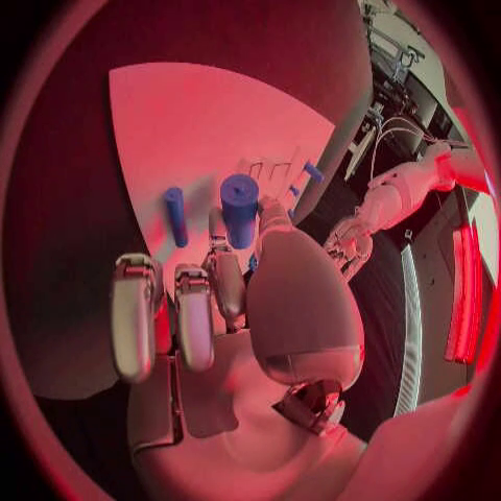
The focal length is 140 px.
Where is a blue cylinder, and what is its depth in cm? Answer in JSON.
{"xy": [172, 198], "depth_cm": 9.1}
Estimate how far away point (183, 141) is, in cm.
8.2
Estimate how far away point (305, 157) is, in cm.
23.2
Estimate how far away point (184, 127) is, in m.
0.076
